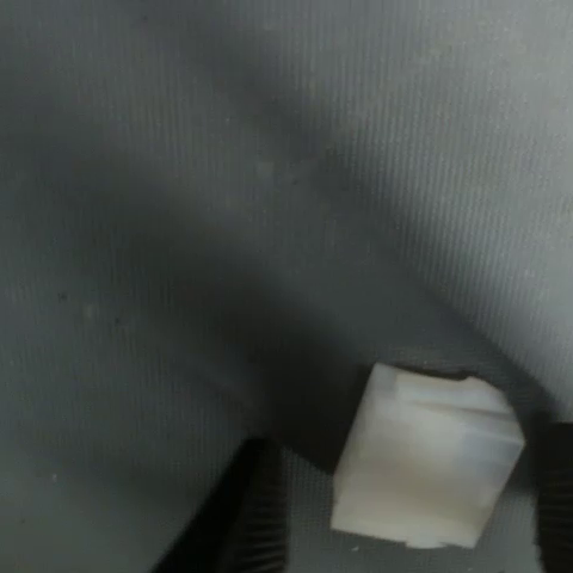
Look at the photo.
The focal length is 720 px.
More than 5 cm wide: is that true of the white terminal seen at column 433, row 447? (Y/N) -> N.
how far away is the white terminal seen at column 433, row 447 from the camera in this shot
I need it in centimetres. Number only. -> 10.8
